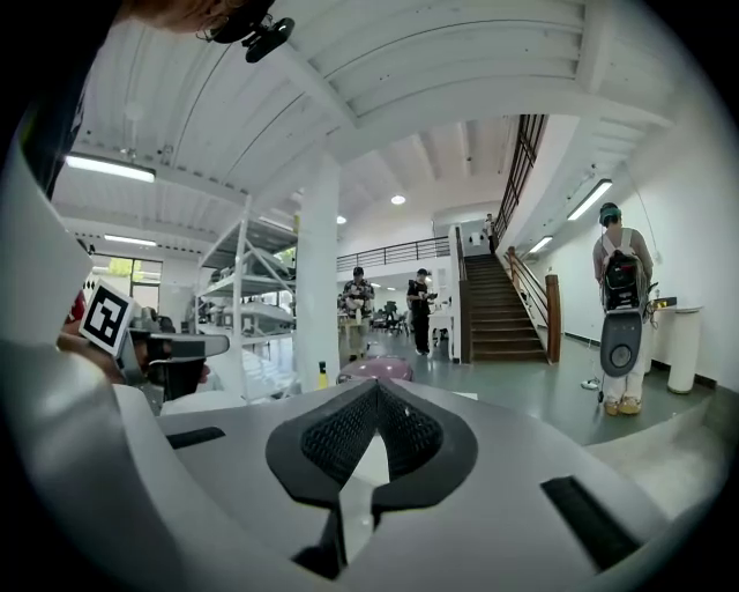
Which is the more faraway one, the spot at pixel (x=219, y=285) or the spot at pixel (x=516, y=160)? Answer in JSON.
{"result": "spot at pixel (x=516, y=160)"}
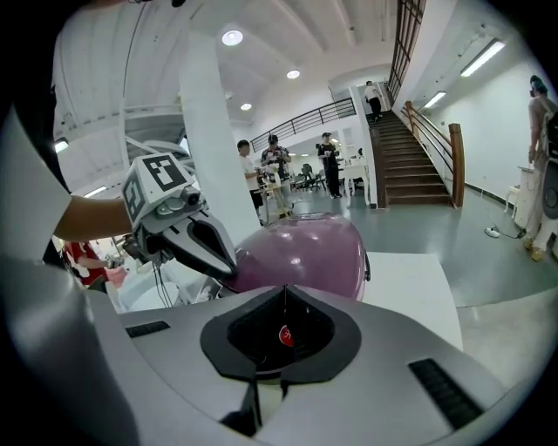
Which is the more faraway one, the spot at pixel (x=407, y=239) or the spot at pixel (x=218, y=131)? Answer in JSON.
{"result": "spot at pixel (x=407, y=239)"}
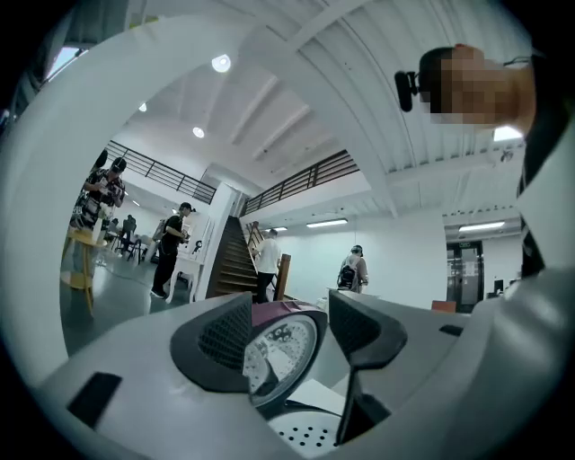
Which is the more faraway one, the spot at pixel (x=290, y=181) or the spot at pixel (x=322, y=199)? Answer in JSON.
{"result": "spot at pixel (x=290, y=181)"}
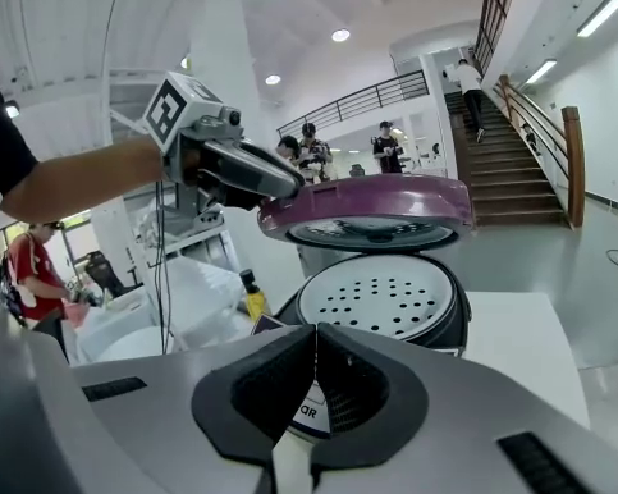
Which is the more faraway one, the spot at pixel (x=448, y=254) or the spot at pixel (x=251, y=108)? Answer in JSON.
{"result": "spot at pixel (x=448, y=254)"}
